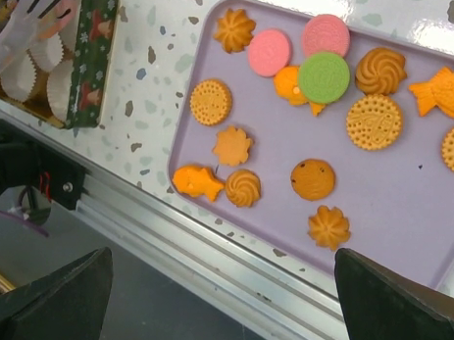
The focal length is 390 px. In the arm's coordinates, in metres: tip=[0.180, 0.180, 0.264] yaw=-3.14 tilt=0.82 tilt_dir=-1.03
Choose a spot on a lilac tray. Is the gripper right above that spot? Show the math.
Lilac tray: at (413, 213)
Where the gripper would land: (352, 182)
Error right in the image: about 0.055 m
Error up in the image: about -0.024 m
Image right, in the arm's axes = (cos(yaw), sin(yaw)) = (cos(-3.14), sin(-3.14)) = (-1.000, -0.002)
Image up, in the arm's axes = (-sin(yaw), cos(yaw)) = (0.002, -1.000)
Move = error right * image right + error up * image up = 0.055 * (-1.000, -0.002) + (-0.024) * (0.002, -1.000) = (-0.055, 0.024) m
New position = tip + move = (0.180, 0.180) + (-0.055, 0.024) = (0.125, 0.204) m
Length of the move = sqrt((-0.055)^2 + 0.024^2) = 0.060 m
Lined up (within 0.02 m)? 0.060 >= 0.02, so no
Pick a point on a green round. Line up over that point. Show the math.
Green round: at (324, 72)
Where the gripper would land: (352, 182)
Error right in the image: about -0.025 m
Error up in the image: about 0.097 m
Image right, in the arm's axes = (cos(yaw), sin(yaw)) = (cos(-3.14), sin(-3.14)) = (-1.000, -0.002)
Image up, in the arm's axes = (-sin(yaw), cos(yaw)) = (0.002, -1.000)
Move = error right * image right + error up * image up = -0.025 * (-1.000, -0.002) + 0.097 * (0.002, -1.000) = (0.025, -0.097) m
New position = tip + move = (0.180, 0.180) + (0.025, -0.097) = (0.205, 0.083) m
Length of the move = sqrt(0.025^2 + (-0.097)^2) = 0.100 m
Already lined up (within 0.02 m)? 0.100 >= 0.02, so no
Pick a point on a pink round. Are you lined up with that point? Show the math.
Pink round: at (270, 50)
Where the gripper would land: (352, 182)
Error right in the image: about -0.082 m
Error up in the image: about 0.123 m
Image right, in the arm's axes = (cos(yaw), sin(yaw)) = (cos(-3.14), sin(-3.14)) = (-1.000, -0.002)
Image up, in the arm's axes = (-sin(yaw), cos(yaw)) = (0.002, -1.000)
Move = error right * image right + error up * image up = -0.082 * (-1.000, -0.002) + 0.123 * (0.002, -1.000) = (0.082, -0.123) m
New position = tip + move = (0.180, 0.180) + (0.082, -0.123) = (0.262, 0.057) m
Length of the move = sqrt(0.082^2 + (-0.123)^2) = 0.148 m
Lined up (within 0.02 m)? 0.148 >= 0.02, so no
